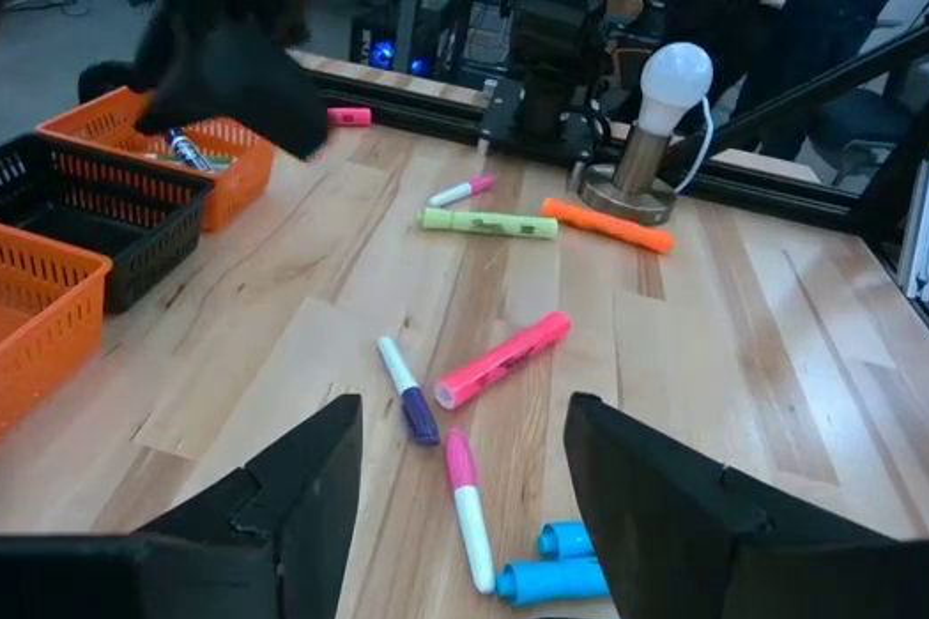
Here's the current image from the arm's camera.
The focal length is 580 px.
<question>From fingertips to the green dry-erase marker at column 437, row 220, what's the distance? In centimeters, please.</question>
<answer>~39.5 cm</answer>
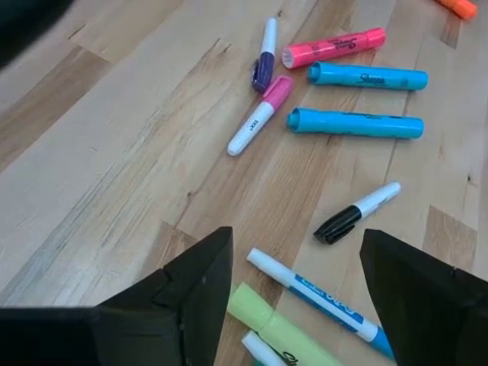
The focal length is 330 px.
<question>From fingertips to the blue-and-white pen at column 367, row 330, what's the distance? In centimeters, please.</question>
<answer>~12.0 cm</answer>
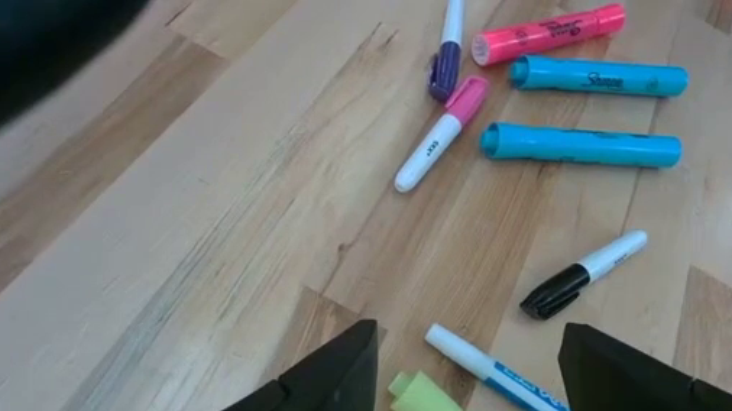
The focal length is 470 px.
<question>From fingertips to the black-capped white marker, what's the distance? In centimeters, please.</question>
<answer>~11.8 cm</answer>
